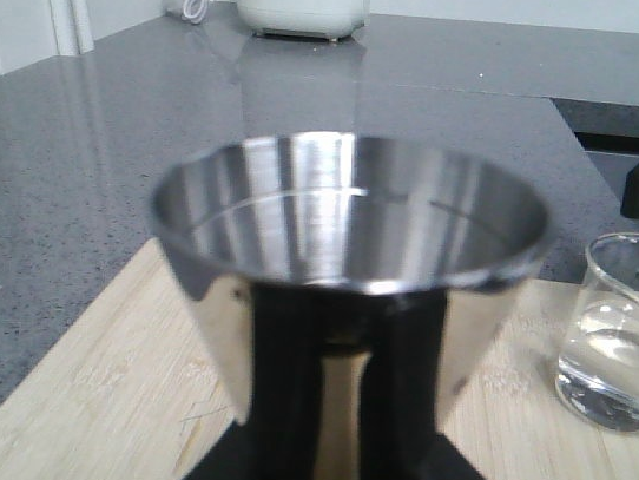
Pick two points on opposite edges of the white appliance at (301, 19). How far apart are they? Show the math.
Actual span ≈ 19.7 cm
Opposite edges: (243, 19), (367, 19)
Span in pixels = 367 − 243 = 124 px
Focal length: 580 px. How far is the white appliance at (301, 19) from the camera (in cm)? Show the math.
Depth = focal length × actual span / span in pixels = 580 × 19.7 / 124 = 92.1 cm
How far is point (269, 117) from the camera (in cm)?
58.4
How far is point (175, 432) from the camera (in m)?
0.21
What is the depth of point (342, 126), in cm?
57.0
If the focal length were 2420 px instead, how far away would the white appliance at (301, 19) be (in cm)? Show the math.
Depth = focal length × actual span / span in pixels = 2420 × 19.7 / 124 = 384.5 cm
